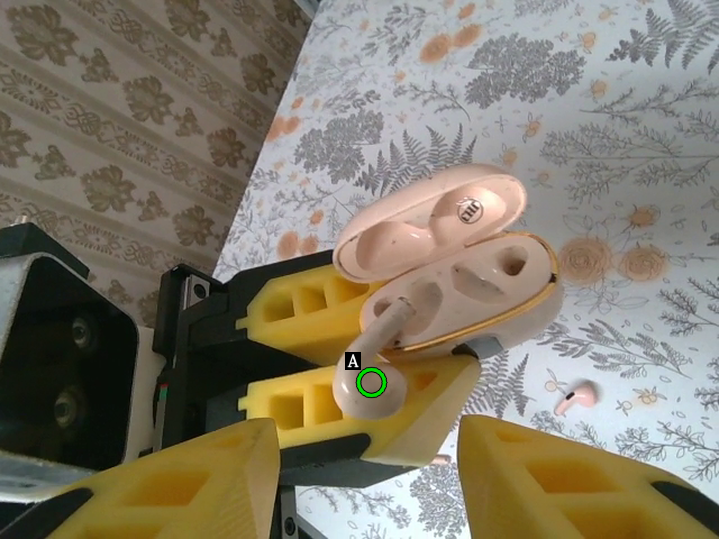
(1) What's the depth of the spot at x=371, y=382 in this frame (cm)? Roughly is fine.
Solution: 11 cm
